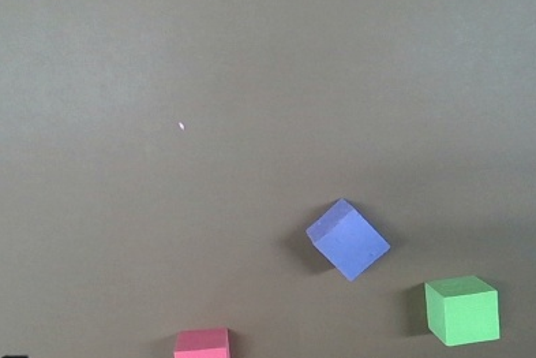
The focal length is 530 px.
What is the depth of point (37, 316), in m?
0.659
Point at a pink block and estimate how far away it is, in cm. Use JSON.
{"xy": [202, 353], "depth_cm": 60.4}
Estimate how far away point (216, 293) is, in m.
0.652
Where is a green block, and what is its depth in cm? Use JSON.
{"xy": [463, 304], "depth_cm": 58.9}
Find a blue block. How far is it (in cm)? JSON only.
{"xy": [344, 237], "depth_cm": 57.8}
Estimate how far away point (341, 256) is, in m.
0.579
